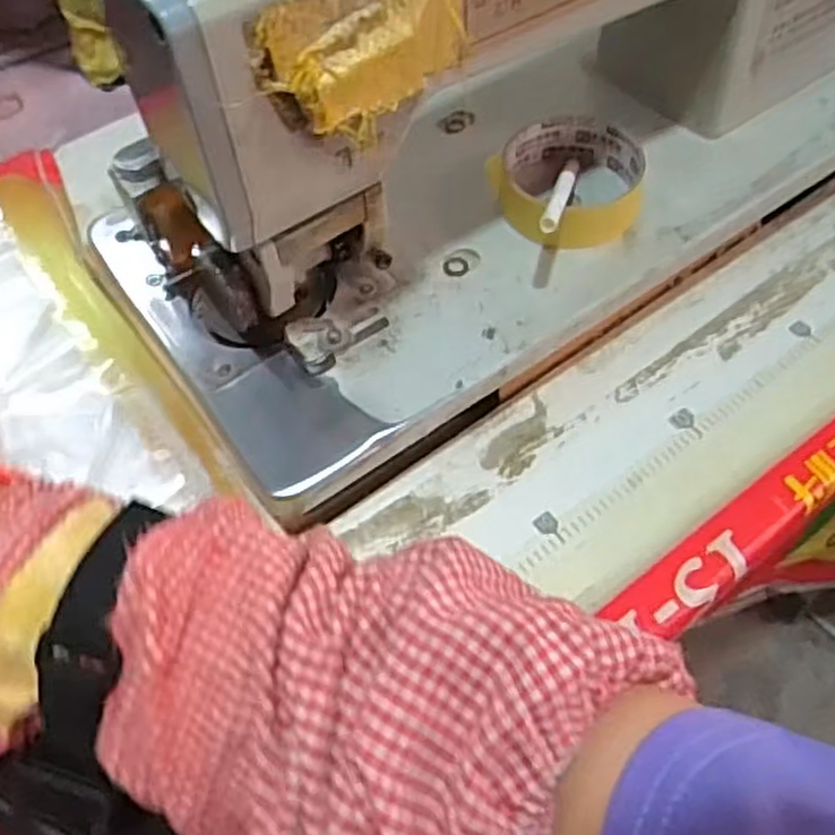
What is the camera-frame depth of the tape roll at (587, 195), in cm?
48.8
